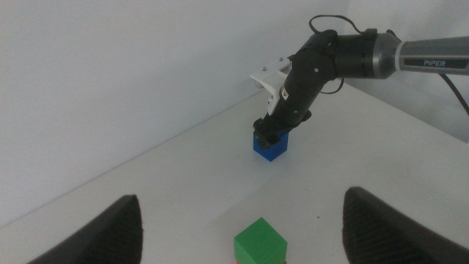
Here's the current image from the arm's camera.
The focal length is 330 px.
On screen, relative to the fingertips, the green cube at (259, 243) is lower.
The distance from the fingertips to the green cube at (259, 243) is 13.1 in.
